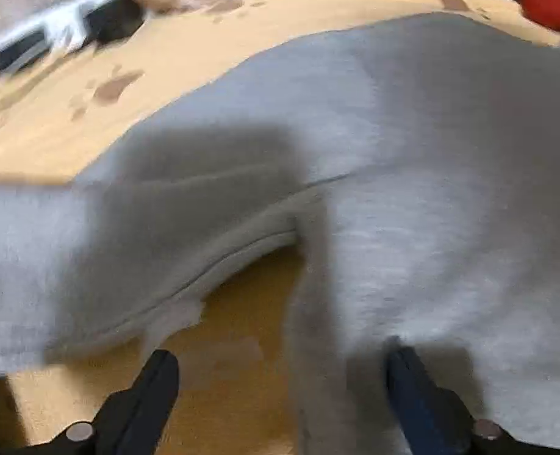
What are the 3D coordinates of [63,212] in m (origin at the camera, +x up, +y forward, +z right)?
(0.007, 0.134, -0.087)

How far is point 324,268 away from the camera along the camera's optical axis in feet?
0.427

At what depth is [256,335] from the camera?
0.417ft

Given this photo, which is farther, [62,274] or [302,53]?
[302,53]

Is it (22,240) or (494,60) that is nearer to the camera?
(22,240)

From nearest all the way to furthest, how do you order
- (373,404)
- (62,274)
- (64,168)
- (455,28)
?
(373,404) → (62,274) → (64,168) → (455,28)

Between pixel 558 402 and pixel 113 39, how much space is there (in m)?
0.422

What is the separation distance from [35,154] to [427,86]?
10.21 inches

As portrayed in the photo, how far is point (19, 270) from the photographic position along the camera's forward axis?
0.120m

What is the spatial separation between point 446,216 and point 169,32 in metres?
0.300

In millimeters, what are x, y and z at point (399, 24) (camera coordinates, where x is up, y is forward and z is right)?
(150, 236, 86)

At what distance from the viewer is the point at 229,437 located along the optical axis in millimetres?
106

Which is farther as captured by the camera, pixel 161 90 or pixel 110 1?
pixel 110 1

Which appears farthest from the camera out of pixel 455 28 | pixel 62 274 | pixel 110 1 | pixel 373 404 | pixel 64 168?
pixel 110 1

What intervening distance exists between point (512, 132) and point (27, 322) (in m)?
0.244

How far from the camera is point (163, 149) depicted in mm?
181

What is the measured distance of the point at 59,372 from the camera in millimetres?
124

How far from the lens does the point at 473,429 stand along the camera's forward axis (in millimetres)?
68

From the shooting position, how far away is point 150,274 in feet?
0.430

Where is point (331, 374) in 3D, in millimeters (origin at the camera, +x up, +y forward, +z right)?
(-45, 110, 16)

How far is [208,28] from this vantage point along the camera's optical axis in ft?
0.980

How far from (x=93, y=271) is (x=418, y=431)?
0.395 ft

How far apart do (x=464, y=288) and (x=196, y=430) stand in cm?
10.5
